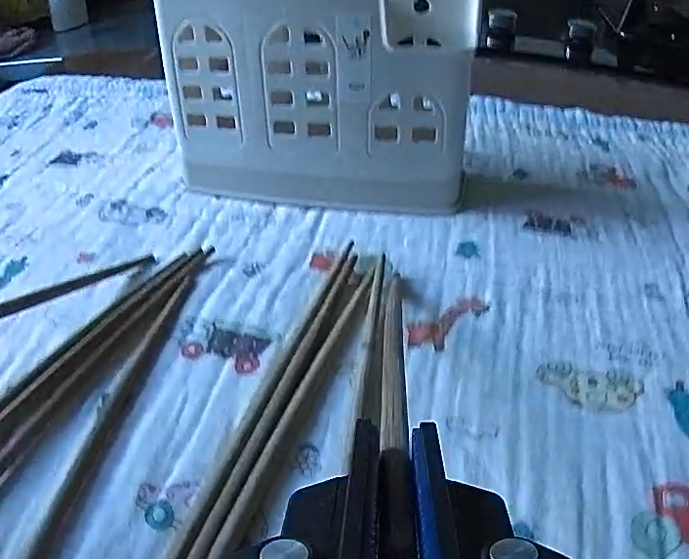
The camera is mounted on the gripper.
Operator: What depth would a depth sensor at the camera report for the spot at (206,372)?
Robot: ~27.2 cm
Operator: Estimate the camera's range to the spot at (69,151).
Robot: ~47.3 cm
Operator: how far away is the spot at (69,151) from the spot at (600,469)
Robot: ~46.4 cm
Operator: Which is at less depth: the spot at (265,475) or the spot at (647,47)?
Robot: The spot at (265,475)
Operator: Give the 3D distance separating the spot at (661,432) and the spot at (265,475).
Robot: ~17.1 cm
Operator: Would the spot at (672,322) be farther from the viewpoint than the spot at (661,432)?
Robot: Yes
Operator: The spot at (600,469) — depth?
Robot: ~22.3 cm
Operator: How far do you reckon the spot at (206,372) is from the spot at (647,47)?
Robot: ~79.8 cm
